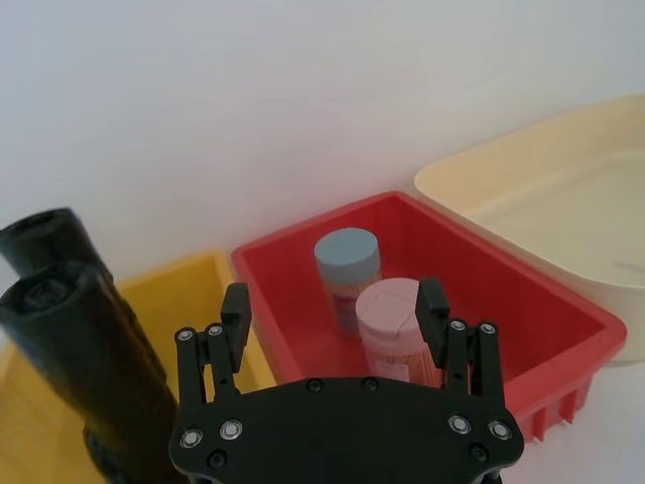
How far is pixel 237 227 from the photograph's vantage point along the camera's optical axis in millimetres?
385

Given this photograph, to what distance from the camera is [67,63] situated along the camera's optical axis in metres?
0.28

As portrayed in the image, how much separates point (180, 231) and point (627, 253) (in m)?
0.41

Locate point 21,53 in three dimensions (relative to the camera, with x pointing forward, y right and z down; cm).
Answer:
(26.6, -20.3, -12.8)

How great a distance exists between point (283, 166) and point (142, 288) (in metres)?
0.17

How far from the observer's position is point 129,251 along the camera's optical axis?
0.35 m

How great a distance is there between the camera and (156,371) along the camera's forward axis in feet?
0.73

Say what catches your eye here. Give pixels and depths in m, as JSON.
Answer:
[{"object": "bag", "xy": [92, 363], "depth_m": 0.181}, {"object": "yellow bin", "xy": [190, 278], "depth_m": 0.358}, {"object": "red bin", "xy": [504, 288], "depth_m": 0.290}, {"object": "pink jar", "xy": [389, 323], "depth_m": 0.232}]

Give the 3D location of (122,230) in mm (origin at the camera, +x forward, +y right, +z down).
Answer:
(337, -170, -11)

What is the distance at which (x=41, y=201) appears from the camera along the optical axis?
30.2cm

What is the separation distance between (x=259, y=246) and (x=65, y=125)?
177 millimetres

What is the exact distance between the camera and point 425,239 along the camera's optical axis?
1.217 ft

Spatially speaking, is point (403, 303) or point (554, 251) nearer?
point (403, 303)

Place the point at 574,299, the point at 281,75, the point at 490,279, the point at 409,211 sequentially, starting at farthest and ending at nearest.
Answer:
the point at 409,211 > the point at 281,75 > the point at 490,279 > the point at 574,299

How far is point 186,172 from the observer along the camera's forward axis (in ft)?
1.13

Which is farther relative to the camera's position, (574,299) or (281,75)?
(281,75)

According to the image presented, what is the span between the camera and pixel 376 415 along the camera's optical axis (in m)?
0.11

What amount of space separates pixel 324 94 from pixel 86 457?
1.167 feet
